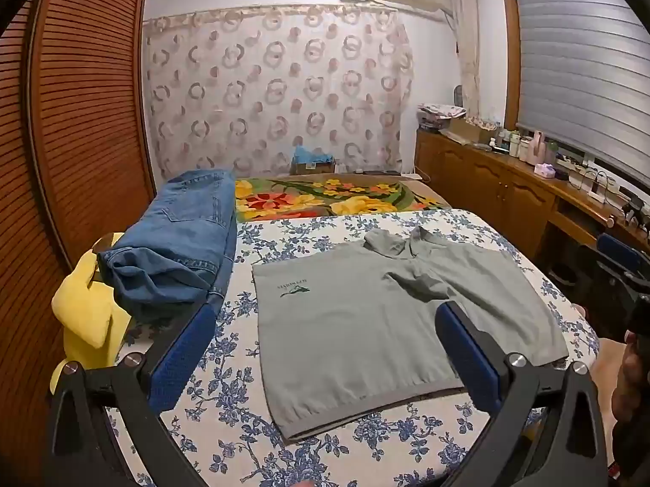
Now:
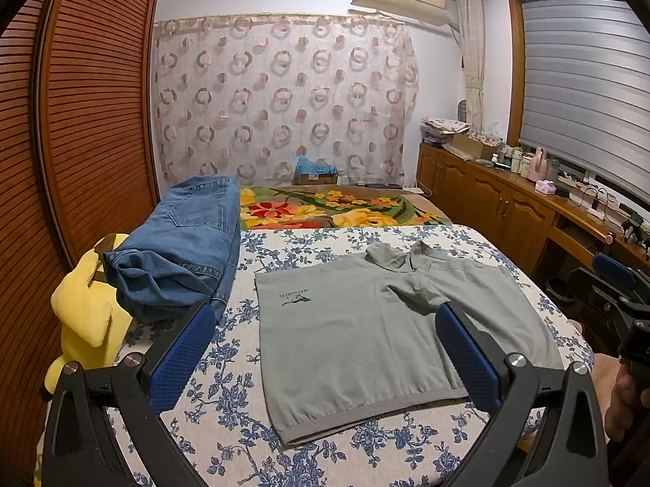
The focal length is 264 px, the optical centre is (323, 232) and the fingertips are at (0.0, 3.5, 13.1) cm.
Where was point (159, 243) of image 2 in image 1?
[154, 240]
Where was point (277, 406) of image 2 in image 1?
[277, 400]
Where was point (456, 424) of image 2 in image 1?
[461, 414]
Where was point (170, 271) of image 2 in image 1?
[166, 268]
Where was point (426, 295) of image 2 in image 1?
[427, 282]
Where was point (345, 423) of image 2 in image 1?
[347, 416]
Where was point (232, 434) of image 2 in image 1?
[233, 431]
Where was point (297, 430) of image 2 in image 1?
[298, 425]
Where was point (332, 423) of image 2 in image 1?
[334, 416]
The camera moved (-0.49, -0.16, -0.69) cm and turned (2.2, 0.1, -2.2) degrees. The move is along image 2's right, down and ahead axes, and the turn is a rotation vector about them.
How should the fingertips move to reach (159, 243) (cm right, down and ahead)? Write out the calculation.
Same point in image 1: (154, 240)
Lens distortion: too large to triangulate
Depth by eye ≈ 27.1 cm
Right of the camera ≈ -19.6 cm
Down from the camera ≈ 1.4 cm
Offset = (right, down, depth) − fingertips = (-19.6, 1.4, 27.1) − (0.0, 3.5, 13.1) = (-19.6, -2.1, 14.0) cm
Would the fingertips close on that exact spot? no
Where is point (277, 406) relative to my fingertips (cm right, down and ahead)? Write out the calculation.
Same point in image 1: (277, 400)
Lens distortion: too large to triangulate
Depth by eye ≈ 20.1 cm
Right of the camera ≈ -4.3 cm
Down from the camera ≈ 16.0 cm
Offset = (right, down, depth) − fingertips = (-4.3, 16.0, 20.1) − (0.0, 3.5, 13.1) = (-4.3, 12.5, 7.0) cm
Would the fingertips close on that exact spot? no
